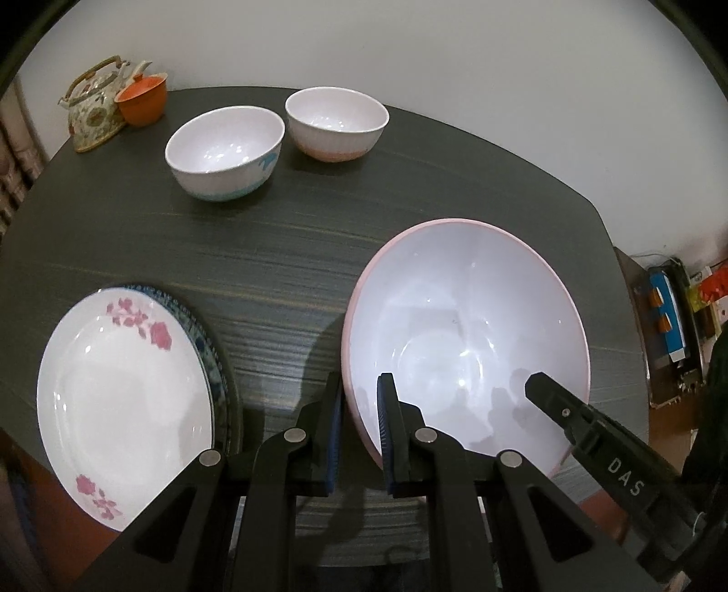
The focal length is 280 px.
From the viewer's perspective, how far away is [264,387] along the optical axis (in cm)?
16.9

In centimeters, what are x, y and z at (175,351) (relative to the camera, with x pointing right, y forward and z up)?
(-11.8, 14.3, -2.6)

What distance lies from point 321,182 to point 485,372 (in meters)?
0.222

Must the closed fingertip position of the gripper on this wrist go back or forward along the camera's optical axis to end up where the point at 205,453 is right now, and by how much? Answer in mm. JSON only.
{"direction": "back", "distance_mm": 66}

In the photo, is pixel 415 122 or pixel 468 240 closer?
pixel 468 240

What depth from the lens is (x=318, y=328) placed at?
0.194 m

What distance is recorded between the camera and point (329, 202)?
242 mm

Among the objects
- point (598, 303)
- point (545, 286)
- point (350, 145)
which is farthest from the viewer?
point (598, 303)

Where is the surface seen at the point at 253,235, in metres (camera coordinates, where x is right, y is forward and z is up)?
(-0.092, 0.210, 0.060)

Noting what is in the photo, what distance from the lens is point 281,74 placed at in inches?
11.94

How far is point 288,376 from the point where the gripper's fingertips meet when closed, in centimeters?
6.9

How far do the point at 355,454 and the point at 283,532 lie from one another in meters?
0.132

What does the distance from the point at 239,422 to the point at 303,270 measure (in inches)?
4.70

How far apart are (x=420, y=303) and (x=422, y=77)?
373 millimetres

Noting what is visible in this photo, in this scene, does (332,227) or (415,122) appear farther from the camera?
(415,122)

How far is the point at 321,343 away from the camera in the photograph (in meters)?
0.189

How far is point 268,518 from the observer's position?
45 mm

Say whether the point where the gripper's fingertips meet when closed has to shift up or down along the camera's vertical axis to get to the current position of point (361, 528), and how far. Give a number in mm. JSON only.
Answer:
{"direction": "down", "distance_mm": 111}

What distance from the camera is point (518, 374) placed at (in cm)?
16.7

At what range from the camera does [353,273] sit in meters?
0.218

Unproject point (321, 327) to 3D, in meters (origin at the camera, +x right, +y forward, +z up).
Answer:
(-0.031, 0.194, -0.013)

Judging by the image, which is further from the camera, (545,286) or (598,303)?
(598,303)

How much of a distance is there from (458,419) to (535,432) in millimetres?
54

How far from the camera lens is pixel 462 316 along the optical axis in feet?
0.591

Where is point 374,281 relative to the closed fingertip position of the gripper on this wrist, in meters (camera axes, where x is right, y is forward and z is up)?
(0.004, 0.004, 0.048)

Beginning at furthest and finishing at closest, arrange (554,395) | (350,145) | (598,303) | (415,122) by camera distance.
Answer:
1. (415,122)
2. (598,303)
3. (350,145)
4. (554,395)

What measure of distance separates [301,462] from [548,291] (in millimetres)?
166
